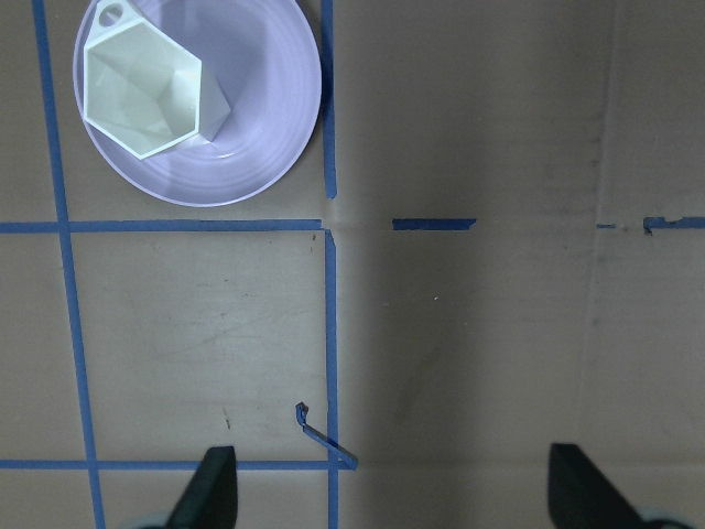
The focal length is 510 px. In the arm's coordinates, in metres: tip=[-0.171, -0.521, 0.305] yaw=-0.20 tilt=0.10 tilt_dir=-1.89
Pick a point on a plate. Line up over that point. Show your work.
Plate: pixel (270, 122)
Where the gripper would land: (372, 261)
Gap right in the picture: about -0.087 m
Gap up in the picture: about 0.122 m
Picture right, in the arm's axes = (cos(yaw), sin(yaw)) = (cos(-0.20), sin(-0.20)) = (0.980, -0.199)
Picture up, in the arm's axes = (-sin(yaw), cos(yaw)) = (0.199, 0.980)
Move = gap right * picture right + gap up * picture up = -0.087 * (0.980, -0.199) + 0.122 * (0.199, 0.980) = (-0.061, 0.137) m
Goal = tip + move = (-0.171, -0.521) + (-0.061, 0.137) = (-0.232, -0.384) m
Distance to move = sqrt((-0.061)^2 + 0.137^2) = 0.150 m
Lined up already (within 0.02 m)? 0.150 >= 0.02, so no
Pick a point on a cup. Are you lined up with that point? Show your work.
Cup: pixel (144, 89)
Where the gripper would land: (372, 261)
Gap right in the picture: about -0.182 m
Gap up in the picture: about 0.147 m
Picture right, in the arm's axes = (cos(yaw), sin(yaw)) = (cos(-0.20), sin(-0.20)) = (0.980, -0.199)
Picture up, in the arm's axes = (-sin(yaw), cos(yaw)) = (0.199, 0.980)
Move = gap right * picture right + gap up * picture up = -0.182 * (0.980, -0.199) + 0.147 * (0.199, 0.980) = (-0.149, 0.180) m
Goal = tip + move = (-0.171, -0.521) + (-0.149, 0.180) = (-0.320, -0.341) m
Distance to move = sqrt((-0.149)^2 + 0.180^2) = 0.234 m
Lined up (within 0.02 m)? 0.234 >= 0.02, so no
